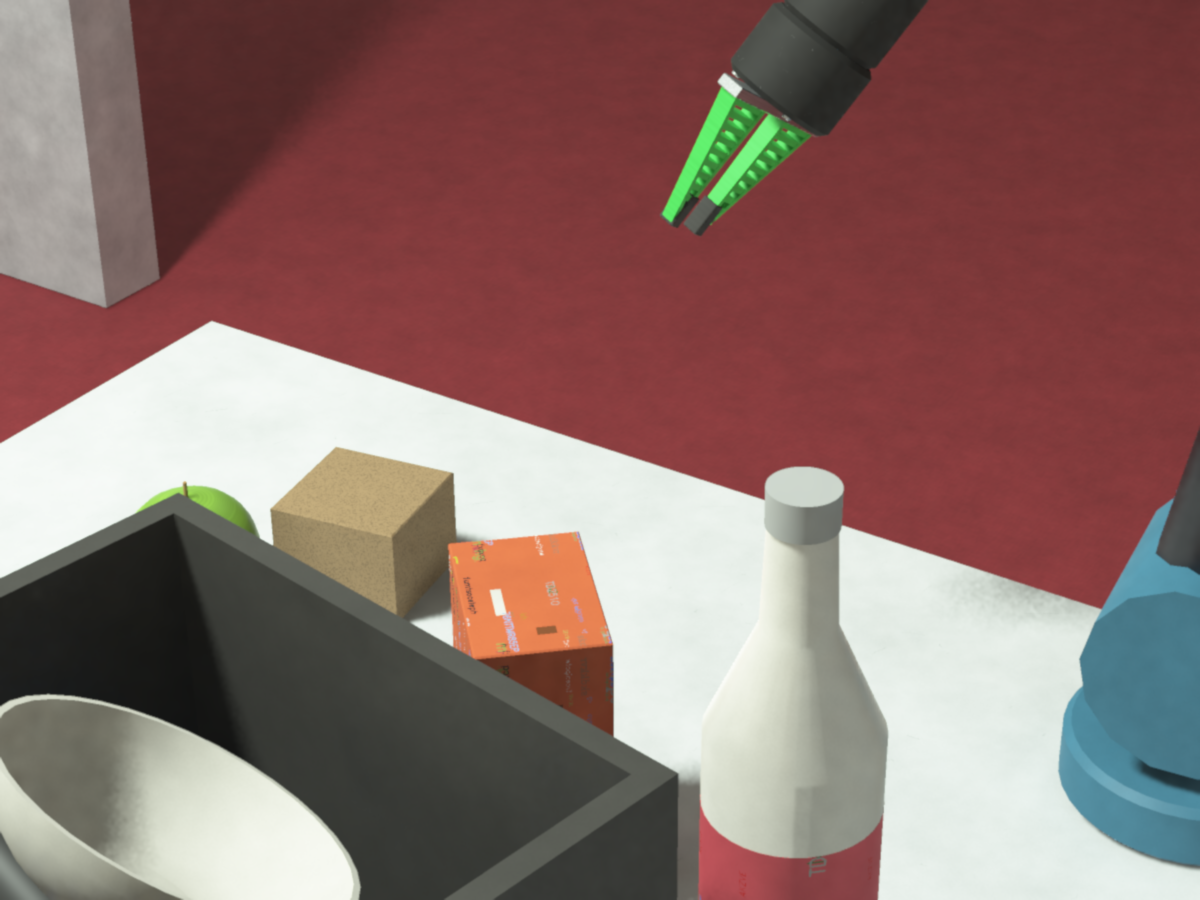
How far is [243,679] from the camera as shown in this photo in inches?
42.81

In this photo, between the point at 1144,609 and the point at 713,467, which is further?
the point at 713,467

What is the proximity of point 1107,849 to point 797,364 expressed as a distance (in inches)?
74.96

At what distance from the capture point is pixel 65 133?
3.131 metres

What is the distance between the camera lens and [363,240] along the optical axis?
3.419 m

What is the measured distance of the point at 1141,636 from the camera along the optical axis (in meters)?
1.160

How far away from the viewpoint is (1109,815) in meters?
1.209

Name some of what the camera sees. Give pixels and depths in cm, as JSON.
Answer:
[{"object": "box", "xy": [370, 525], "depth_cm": 136.7}]

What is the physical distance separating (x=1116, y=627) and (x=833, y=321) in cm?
204.6

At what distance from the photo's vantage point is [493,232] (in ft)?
11.281

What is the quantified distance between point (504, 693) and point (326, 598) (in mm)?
102

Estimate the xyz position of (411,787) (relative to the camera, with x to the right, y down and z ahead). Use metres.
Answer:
(-0.079, 0.142, 1.023)

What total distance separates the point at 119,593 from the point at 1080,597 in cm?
172.3

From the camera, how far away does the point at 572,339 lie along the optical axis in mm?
3155

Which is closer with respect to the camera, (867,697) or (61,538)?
(867,697)

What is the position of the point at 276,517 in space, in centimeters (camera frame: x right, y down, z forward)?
(-18.4, 3.8, 138.6)

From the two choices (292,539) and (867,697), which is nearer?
(867,697)

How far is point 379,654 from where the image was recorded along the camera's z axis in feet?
3.285
